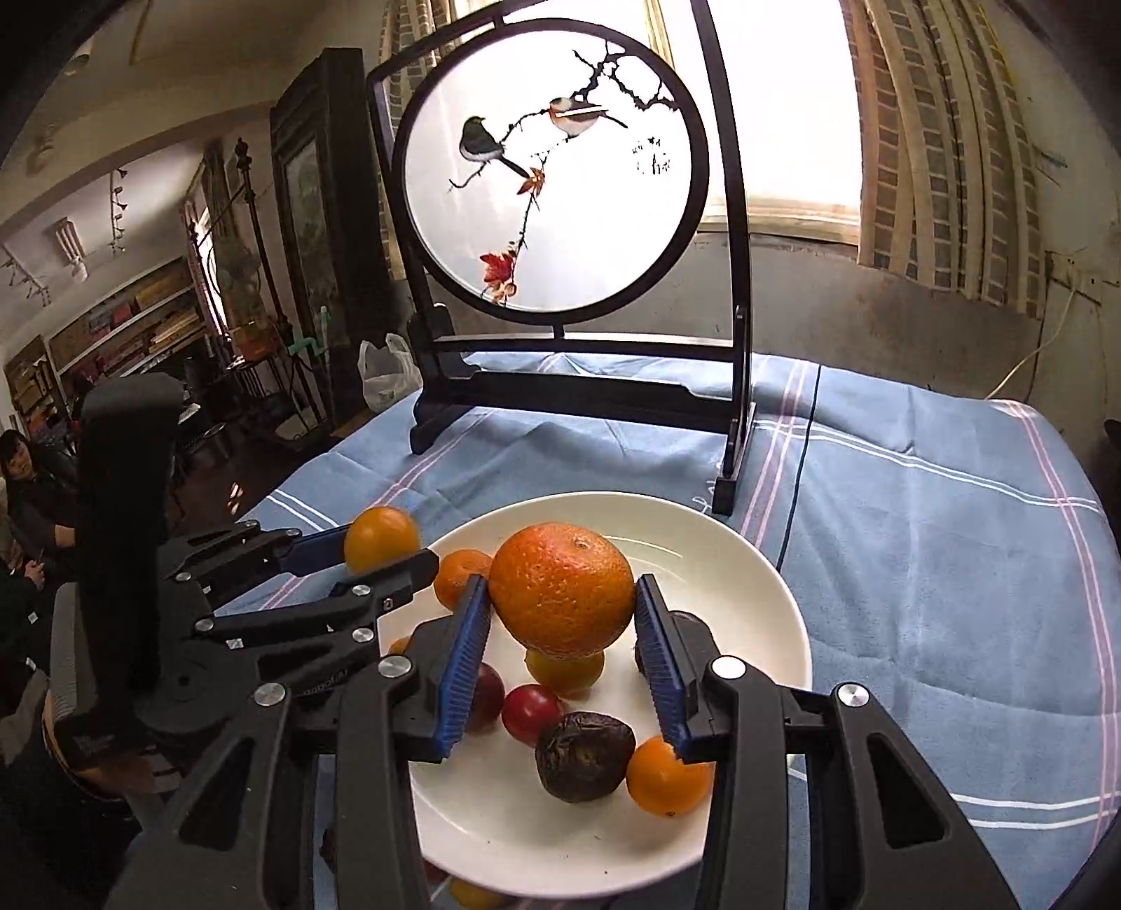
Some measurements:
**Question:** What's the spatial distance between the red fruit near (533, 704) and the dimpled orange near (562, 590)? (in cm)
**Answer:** Roughly 11.4 cm.

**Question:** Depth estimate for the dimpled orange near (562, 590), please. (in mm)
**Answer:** Approximately 106 mm.

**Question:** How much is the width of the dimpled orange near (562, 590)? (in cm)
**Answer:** My estimate is 3.9 cm.

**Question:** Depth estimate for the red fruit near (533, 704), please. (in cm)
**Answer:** The depth is 18.5 cm.

